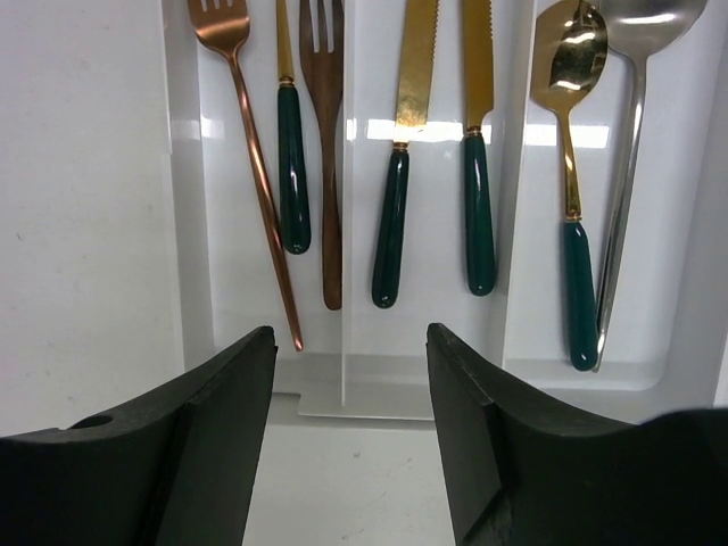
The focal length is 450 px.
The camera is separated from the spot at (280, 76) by 22cm.
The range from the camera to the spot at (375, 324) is 25cm.
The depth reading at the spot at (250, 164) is 23cm.
